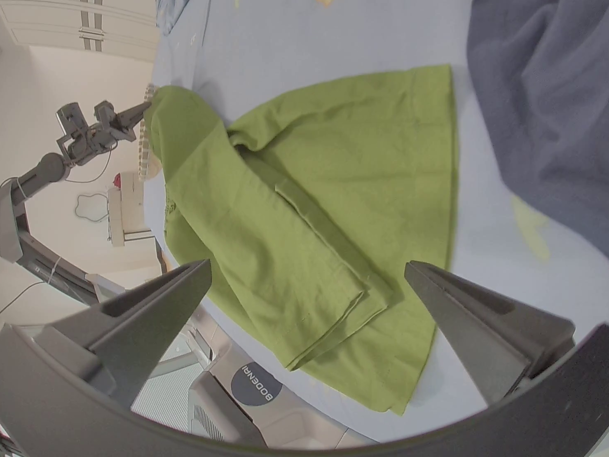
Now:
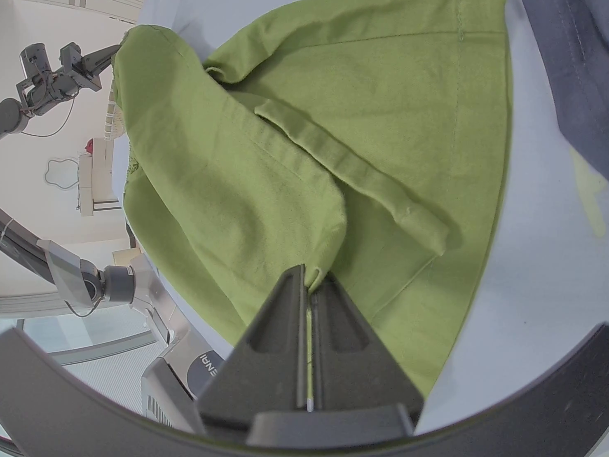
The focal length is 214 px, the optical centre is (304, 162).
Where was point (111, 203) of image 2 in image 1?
[141, 233]
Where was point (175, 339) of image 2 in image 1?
[217, 355]
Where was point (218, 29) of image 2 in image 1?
[237, 93]
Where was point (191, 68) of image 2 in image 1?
[217, 134]
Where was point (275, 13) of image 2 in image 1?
[282, 99]
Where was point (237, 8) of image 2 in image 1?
[250, 76]
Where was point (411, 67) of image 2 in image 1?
[383, 146]
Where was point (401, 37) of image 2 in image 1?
[375, 122]
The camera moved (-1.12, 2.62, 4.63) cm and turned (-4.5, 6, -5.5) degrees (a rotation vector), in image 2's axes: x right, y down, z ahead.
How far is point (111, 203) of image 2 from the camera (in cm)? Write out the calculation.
Same point in image 1: (141, 233)
Lens distortion: too large to triangulate
Estimated depth: about 236.7 cm
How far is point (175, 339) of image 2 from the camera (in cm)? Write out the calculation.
Same point in image 1: (217, 355)
Lens distortion: too large to triangulate
Estimated depth: about 25.7 cm
